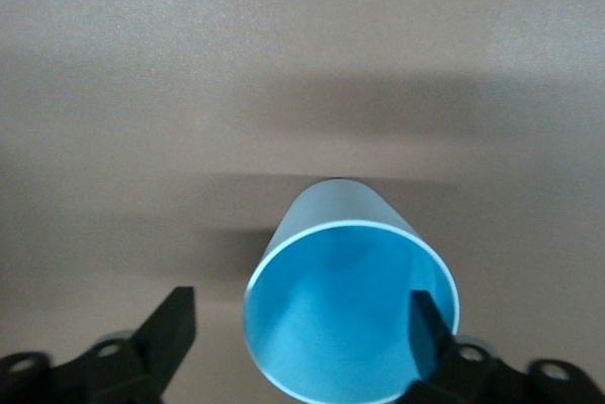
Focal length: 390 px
**Question:** lateral delta fingertips to the blue cup
**Answer:** Right by 0.012 metres.

**Question:** Distance from the jaw tips to the blue cup along the approach axis?
**Answer:** 0.015 metres.

**Question:** Up or down from the gripper's aim in the wrist cam: how far to the blue cup?
**Answer:** Down by 0.019 metres.

